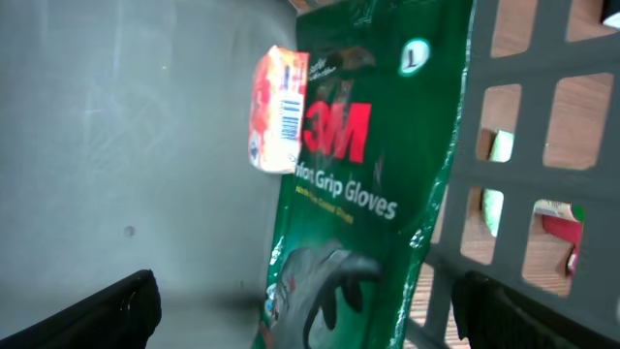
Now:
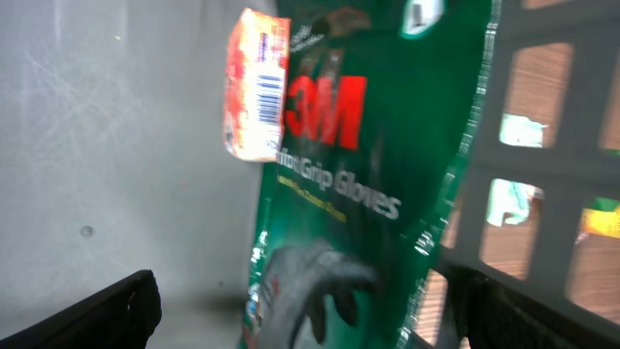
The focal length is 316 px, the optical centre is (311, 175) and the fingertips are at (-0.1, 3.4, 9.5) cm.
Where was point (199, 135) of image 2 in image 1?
[227, 150]
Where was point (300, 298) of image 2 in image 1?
[314, 291]
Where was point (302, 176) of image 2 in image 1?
[317, 186]
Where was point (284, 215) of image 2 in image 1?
[300, 220]
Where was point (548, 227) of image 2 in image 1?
[508, 226]
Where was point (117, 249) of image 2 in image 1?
[153, 248]
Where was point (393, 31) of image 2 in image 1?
[393, 69]
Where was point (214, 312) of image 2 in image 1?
[233, 310]
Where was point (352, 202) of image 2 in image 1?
[358, 206]
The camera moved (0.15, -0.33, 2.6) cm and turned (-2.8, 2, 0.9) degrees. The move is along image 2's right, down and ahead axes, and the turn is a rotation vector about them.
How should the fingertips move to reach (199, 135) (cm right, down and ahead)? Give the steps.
Match in image 1: (227, 150)
Lens distortion: small, but the parallax is too slight for a reliable depth
Depth by eye ≈ 19.7 cm
Right of the camera = (x − centre x) × depth ÷ focal length = (199 − 311) × 19.7 ÷ 316 = -7.0 cm
Down from the camera = (y − centre y) × depth ÷ focal length = (135 − 175) × 19.7 ÷ 316 = -2.5 cm
From the fingertips = (right, down, depth) − fingertips = (-7.0, -2.5, 19.7) − (-0.1, 3.4, 9.5) = (-6.9, -5.9, 10.2) cm
Between the fingers? no
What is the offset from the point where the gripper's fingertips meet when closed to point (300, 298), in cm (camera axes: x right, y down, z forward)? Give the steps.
Match in image 1: (314, 291)
Lens distortion: small
Without the rotation = (314, 291) rotated by (2.8, -2, -0.9) degrees = (305, 274)
Disparity in y = 274 − 298 = -24 px
Pixels from centre = 274 − 175 = 99 px
Depth = (focal length × move down − pixels from centre × move ahead) ÷ disparity = (316 × (-0.33) − 99 × 2.6) ÷ (-24) = (-104.28 − 257.4) ÷ (-24) = -361.68 ÷ (-24) = 15.1 cm
Right of the camera = (x − centre x) × depth ÷ focal length = (300 − 311) × 15.1 ÷ 316 = -0.5 cm
Down from the camera = (y − centre y) × depth ÷ focal length = (298 − 175) × 15.1 ÷ 316 = 5.9 cm
From the fingertips = (right, down, depth) − fingertips = (-0.5, 5.9, 15.1) − (-0.1, 3.4, 9.5) = (-0.4, 2.5, 5.6) cm
Between the fingers? no
